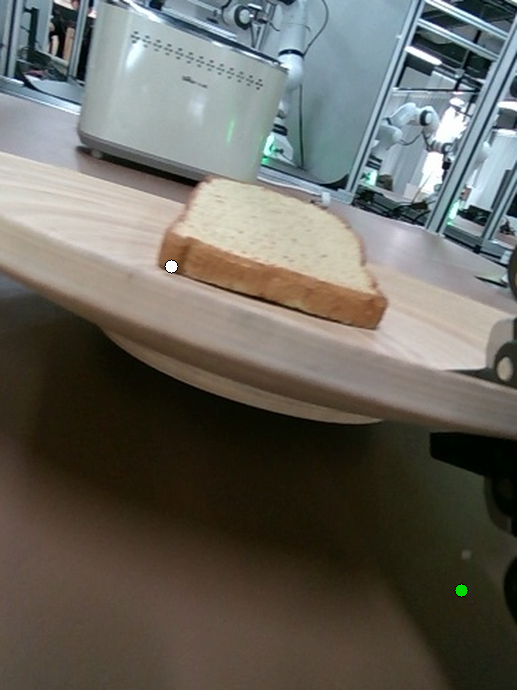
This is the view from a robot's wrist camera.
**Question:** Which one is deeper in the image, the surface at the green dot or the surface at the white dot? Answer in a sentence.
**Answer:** Of the surface at the white dot and the surface at the green dot, the more remote from the camera is the surface at the white dot.

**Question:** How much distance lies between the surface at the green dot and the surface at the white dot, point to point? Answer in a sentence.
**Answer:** The surface at the white dot lies at a distance from the surface at the green dot of about 13 cm.

